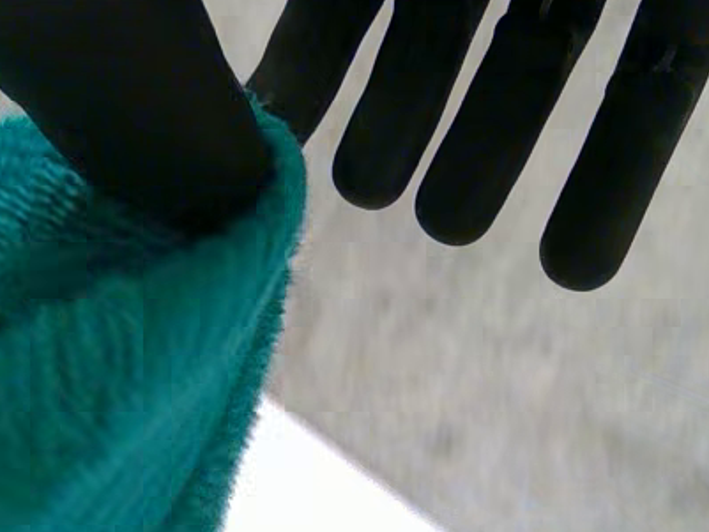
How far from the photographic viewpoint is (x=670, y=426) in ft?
1.791

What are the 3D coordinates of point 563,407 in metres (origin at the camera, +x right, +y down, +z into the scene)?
(0.174, 0.118, 0.577)

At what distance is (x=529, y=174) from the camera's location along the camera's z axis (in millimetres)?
580

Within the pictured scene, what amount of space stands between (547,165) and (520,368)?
172mm

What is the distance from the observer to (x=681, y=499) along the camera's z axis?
545mm

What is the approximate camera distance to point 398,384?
0.633 metres

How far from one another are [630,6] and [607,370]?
0.948 feet

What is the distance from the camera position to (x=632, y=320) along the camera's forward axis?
21.79 inches

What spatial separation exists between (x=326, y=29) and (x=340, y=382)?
0.547 meters

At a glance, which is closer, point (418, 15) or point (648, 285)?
point (418, 15)

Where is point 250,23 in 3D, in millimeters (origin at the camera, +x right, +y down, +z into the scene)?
(-101, -235, 675)

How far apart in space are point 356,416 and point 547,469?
17.7 cm

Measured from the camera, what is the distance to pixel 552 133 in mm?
571

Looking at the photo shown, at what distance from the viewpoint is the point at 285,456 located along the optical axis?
639 mm

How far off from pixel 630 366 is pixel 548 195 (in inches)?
6.03

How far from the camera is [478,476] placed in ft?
1.999

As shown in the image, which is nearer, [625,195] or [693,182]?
[625,195]

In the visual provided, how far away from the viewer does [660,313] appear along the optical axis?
1.788 feet

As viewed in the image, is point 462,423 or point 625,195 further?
point 462,423

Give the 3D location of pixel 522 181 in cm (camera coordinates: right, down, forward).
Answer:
(14.1, -7.1, 58.2)

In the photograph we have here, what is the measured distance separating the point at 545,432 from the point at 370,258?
214 mm
